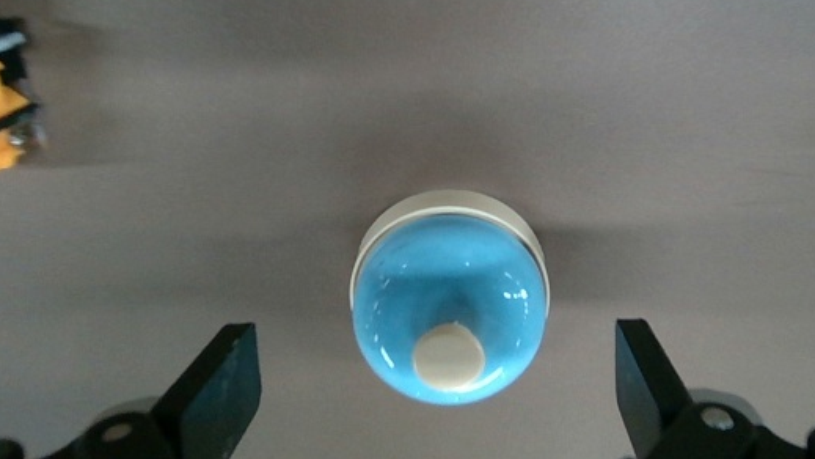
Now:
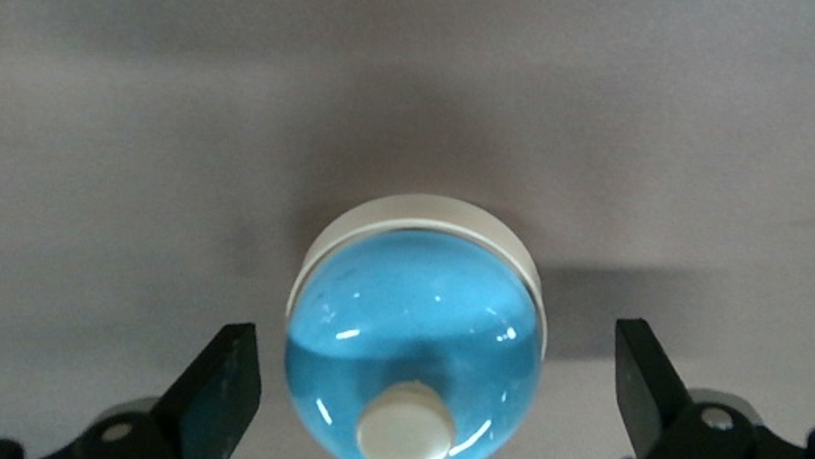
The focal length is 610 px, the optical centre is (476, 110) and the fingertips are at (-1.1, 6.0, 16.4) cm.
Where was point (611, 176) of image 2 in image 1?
[594, 171]
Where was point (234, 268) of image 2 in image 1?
[305, 247]
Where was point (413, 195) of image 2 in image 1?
[445, 190]
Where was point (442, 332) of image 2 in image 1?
[472, 288]
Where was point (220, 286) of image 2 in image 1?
[293, 262]
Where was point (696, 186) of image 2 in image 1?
[659, 177]
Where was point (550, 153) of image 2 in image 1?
[547, 155]
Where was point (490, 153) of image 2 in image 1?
[501, 156]
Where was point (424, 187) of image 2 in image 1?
[453, 183]
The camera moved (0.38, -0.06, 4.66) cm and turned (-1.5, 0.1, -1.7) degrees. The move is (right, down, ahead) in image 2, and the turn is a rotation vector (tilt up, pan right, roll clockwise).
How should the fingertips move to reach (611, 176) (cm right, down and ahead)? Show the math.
In image 1: (594, 171)
Lens distortion: small
Corrected for the turn = (594, 171) rotated by (1.5, -0.1, 1.7) degrees = (591, 158)
Parallax in x = 591 - 611 = -20 px
Pixels from centre = 591 - 476 = 115 px
Depth = (focal length * move right - pixels from centre * move ahead) / parallax = (610 * 0.38 - 115 * 4.66) / (-20) = (231.8 - 535.9) / (-20) = -304.1 / (-20) = 15.2 cm
Right of the camera = (x - centre x) * depth / focal length = (611 - 476) * 15.2 / 610 = 3.4 cm
Down from the camera = (y - centre y) * depth / focal length = (176 - 110) * 15.2 / 610 = 1.6 cm
From the fingertips = (right, down, depth) - fingertips = (3.4, 1.6, 15.2) - (-1.1, 6.0, 16.4) = (4.5, -4.4, -1.2) cm
Between the fingers? no
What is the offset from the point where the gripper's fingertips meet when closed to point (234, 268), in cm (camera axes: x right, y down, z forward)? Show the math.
In image 1: (305, 247)
Lens distortion: small
Corrected for the turn = (305, 247) rotated by (1.5, -0.1, 1.7) degrees = (301, 225)
Parallax in x = 301 - 234 = 67 px
Pixels from centre = 301 - 476 = -175 px
Depth = (focal length * move right - pixels from centre * move ahead) / parallax = (610 * 0.38 - (-175) * 4.66) / 67 = (231.8 - (-815.5)) / 67 = 1047.3 / 67 = 15.6 cm
Right of the camera = (x - centre x) * depth / focal length = (234 - 476) * 15.6 / 610 = -6.2 cm
Down from the camera = (y - centre y) * depth / focal length = (268 - 110) * 15.6 / 610 = 4.0 cm
From the fingertips = (right, down, depth) - fingertips = (-6.2, 4.0, 15.6) - (-1.1, 6.0, 16.4) = (-5.1, -2.0, -0.8) cm
Between the fingers? no
